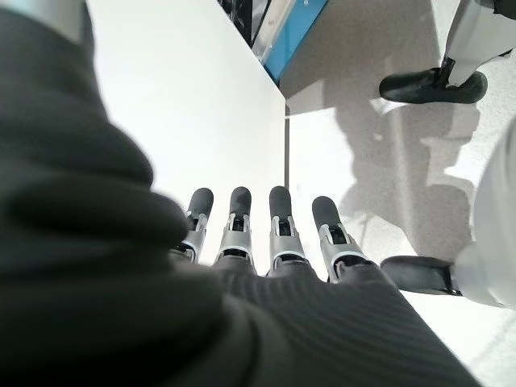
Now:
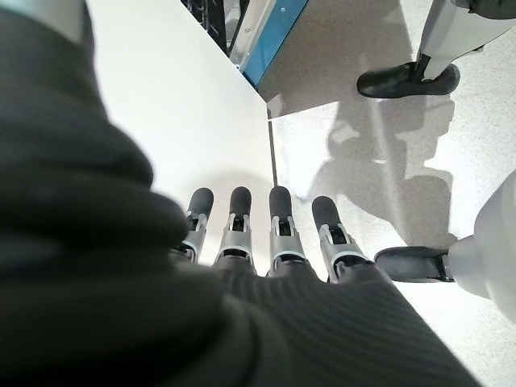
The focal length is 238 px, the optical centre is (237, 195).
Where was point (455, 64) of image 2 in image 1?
[482, 73]
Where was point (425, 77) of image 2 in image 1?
[449, 84]
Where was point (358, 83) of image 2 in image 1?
[380, 86]
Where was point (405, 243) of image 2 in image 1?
[415, 253]
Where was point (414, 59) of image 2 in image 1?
[440, 64]
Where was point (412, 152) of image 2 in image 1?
[430, 160]
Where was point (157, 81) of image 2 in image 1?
[176, 62]
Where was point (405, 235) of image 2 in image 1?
[415, 244]
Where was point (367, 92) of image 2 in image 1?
[389, 95]
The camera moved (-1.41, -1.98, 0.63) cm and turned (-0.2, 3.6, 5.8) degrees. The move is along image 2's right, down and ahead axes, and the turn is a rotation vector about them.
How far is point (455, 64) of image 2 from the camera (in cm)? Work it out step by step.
In image 1: (482, 73)
Lens distortion: too large to triangulate
Estimated depth ≈ 45.1 cm
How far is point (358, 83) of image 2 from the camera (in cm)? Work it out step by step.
In image 1: (380, 86)
Lens distortion: small
Corrected for the turn = (380, 86) rotated by (0.2, -3.6, -5.8) degrees = (349, 76)
Disparity in x = 349 - 358 = -9 px, too small to triangulate
Estimated depth ≈ 51.1 cm
